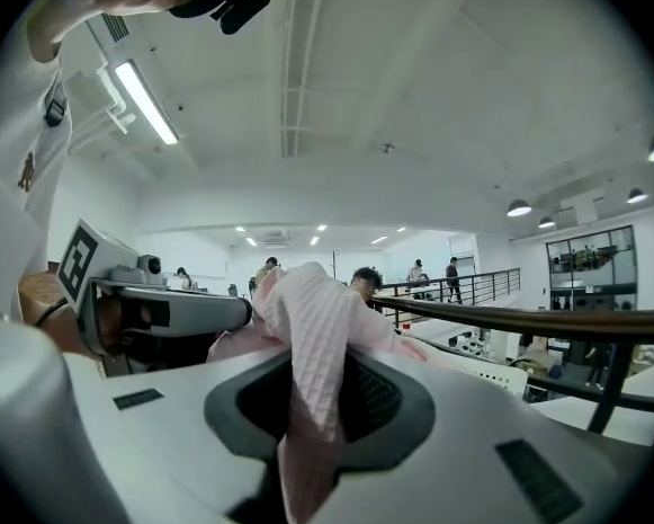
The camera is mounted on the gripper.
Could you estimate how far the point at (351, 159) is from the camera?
282 centimetres.
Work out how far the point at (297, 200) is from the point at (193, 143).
198 centimetres.
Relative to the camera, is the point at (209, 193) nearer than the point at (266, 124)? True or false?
False.
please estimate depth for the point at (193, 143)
191 centimetres.
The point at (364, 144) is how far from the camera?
256 centimetres.
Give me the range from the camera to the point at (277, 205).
262 centimetres.
